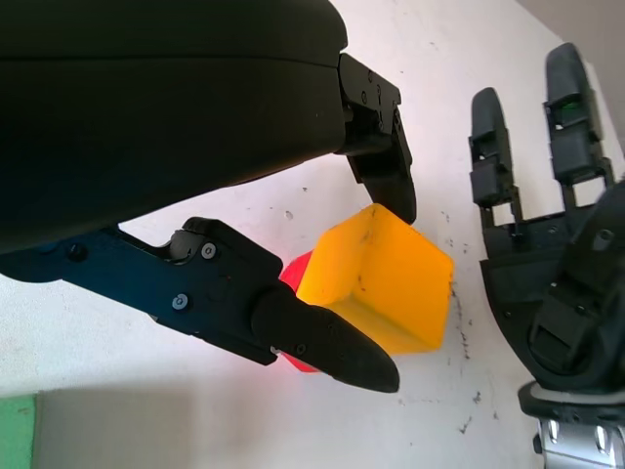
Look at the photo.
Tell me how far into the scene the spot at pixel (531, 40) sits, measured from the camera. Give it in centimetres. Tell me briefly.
In this image, the depth of the spot at pixel (531, 40) is roughly 59.9 cm.
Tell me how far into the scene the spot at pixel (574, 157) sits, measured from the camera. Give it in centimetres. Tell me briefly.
In this image, the depth of the spot at pixel (574, 157) is roughly 24.1 cm.
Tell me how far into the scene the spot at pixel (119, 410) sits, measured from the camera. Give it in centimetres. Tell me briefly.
In this image, the depth of the spot at pixel (119, 410) is roughly 17.4 cm.
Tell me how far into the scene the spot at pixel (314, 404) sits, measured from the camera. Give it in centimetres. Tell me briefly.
In this image, the depth of the spot at pixel (314, 404) is roughly 22.7 cm.
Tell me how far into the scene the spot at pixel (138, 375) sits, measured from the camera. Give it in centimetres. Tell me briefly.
In this image, the depth of the spot at pixel (138, 375) is roughly 18.3 cm.
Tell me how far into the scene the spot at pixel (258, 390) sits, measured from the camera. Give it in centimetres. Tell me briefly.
In this image, the depth of the spot at pixel (258, 390) is roughly 21.1 cm.
